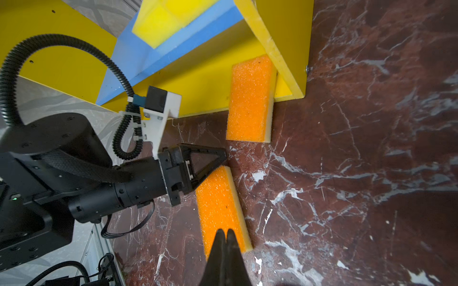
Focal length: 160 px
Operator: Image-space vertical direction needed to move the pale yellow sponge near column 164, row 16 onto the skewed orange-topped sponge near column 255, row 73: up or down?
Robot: Down.
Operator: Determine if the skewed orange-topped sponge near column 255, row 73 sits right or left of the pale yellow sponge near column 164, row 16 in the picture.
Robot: Right.
